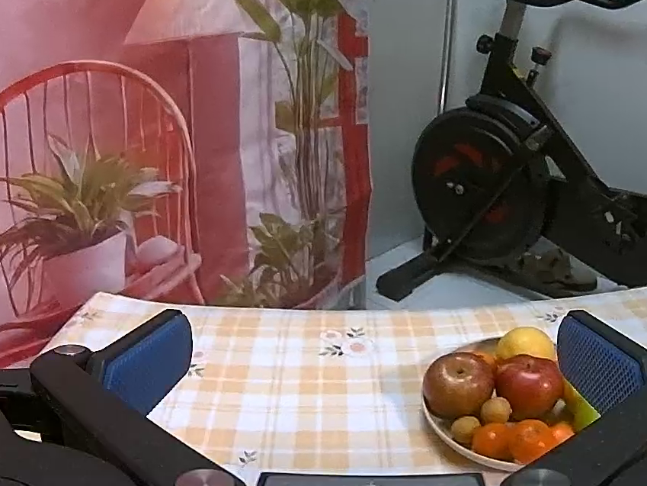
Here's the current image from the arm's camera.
[request] The apple located at (458, 382): how wide (inches)? Reply in plain English.
[reply] Roughly 2.6 inches.
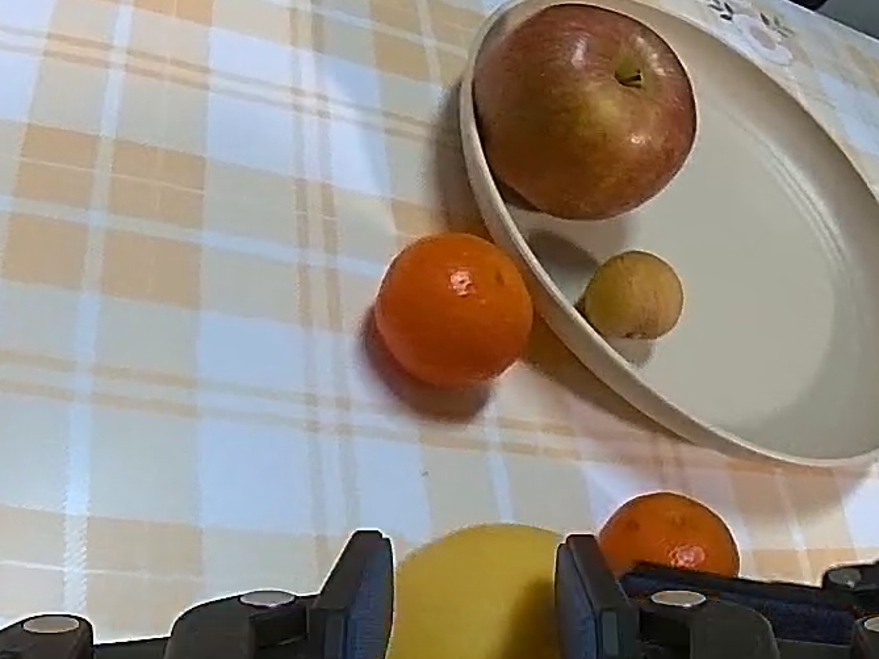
[request] The red apple located at (580, 96): how wide (inches)? Reply in plain English.
[reply] Roughly 2.5 inches.
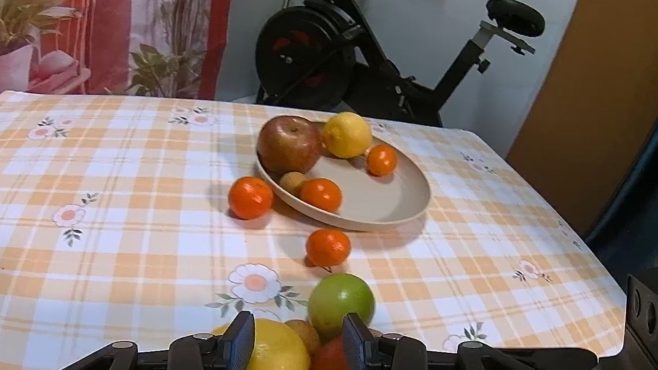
[request] The lemon located at (346, 135): how wide (inches)? Reply in plain English.
[reply] Roughly 2.2 inches.
